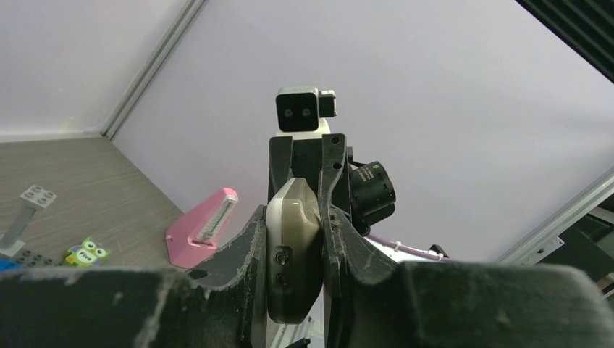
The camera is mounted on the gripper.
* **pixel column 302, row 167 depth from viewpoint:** 11.6 inches
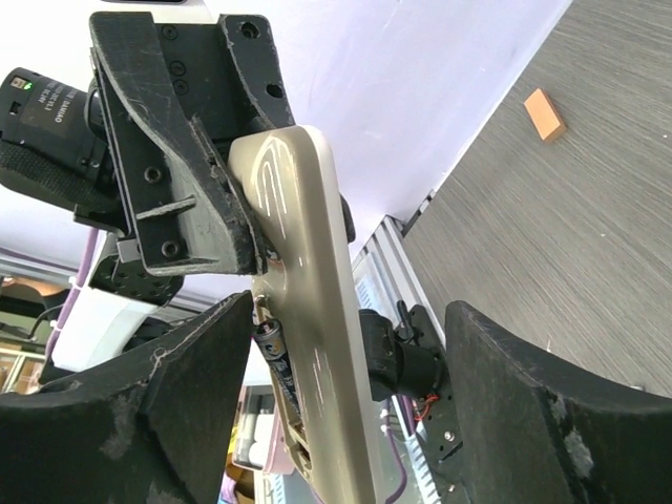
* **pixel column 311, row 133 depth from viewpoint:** 4.8 inches
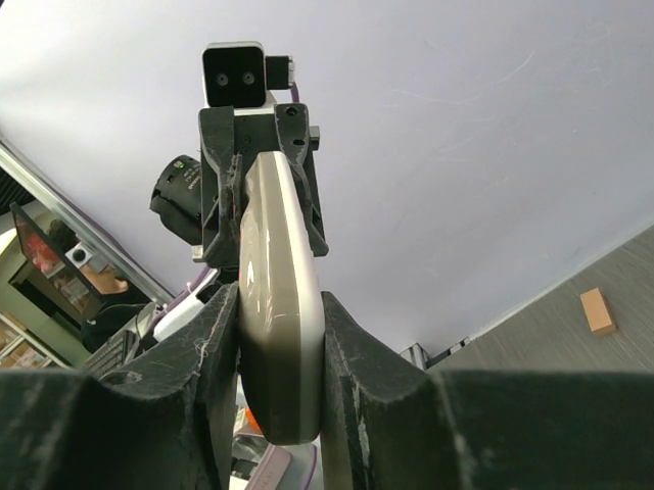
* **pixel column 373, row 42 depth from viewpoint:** 26.2 inches
